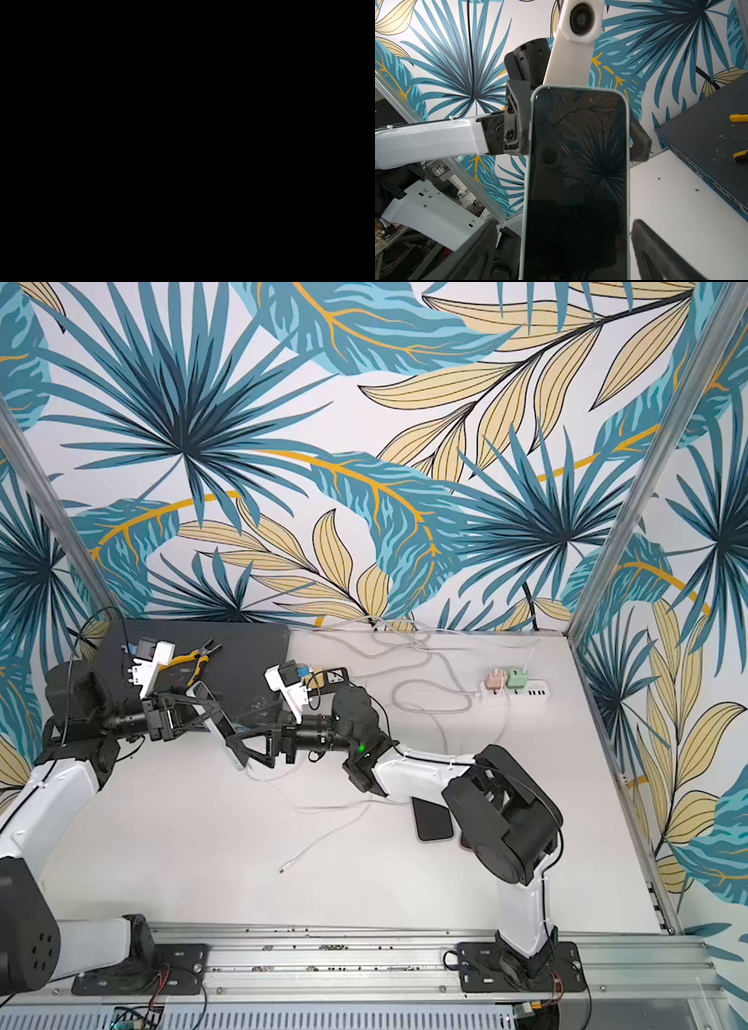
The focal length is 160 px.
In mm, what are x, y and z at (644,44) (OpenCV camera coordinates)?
(238, -256, 445)

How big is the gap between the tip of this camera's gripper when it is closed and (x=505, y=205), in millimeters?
717

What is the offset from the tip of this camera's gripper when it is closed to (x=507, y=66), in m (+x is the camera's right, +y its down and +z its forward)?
(-0.078, -0.147, 0.128)

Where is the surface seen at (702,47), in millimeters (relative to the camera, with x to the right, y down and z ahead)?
(402, -245, 436)

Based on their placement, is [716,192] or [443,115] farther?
[443,115]

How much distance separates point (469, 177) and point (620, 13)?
76.9 centimetres

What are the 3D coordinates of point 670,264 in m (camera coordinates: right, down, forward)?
(0.044, 0.046, 0.063)

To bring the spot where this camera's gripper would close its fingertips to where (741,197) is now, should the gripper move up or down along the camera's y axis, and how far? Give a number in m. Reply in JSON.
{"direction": "down", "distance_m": 0.033}

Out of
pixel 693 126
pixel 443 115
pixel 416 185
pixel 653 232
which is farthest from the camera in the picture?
pixel 443 115

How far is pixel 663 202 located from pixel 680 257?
0.35 m

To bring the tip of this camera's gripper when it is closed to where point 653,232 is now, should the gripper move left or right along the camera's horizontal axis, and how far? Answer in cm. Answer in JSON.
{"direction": "right", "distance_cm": 4.5}

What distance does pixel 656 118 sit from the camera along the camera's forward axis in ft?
1.71

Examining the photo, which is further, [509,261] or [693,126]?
[693,126]

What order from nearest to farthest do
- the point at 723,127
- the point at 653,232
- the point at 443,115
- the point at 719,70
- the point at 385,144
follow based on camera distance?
the point at 653,232
the point at 385,144
the point at 723,127
the point at 719,70
the point at 443,115

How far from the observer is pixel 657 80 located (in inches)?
18.78

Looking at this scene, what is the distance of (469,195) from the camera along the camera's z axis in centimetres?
119.2

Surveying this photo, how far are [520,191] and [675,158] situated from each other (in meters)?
0.57

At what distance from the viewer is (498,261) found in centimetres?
31.2

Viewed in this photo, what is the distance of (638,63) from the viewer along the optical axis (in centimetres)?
46.4

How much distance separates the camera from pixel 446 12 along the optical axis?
460mm

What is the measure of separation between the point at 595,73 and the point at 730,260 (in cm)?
46.1

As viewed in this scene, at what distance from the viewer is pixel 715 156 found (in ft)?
1.03

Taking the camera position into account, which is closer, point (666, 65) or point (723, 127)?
point (723, 127)

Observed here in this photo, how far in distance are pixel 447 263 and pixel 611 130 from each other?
0.338 feet

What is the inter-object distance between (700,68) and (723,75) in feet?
0.25

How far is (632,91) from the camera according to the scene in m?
0.49

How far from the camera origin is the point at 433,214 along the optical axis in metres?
0.28
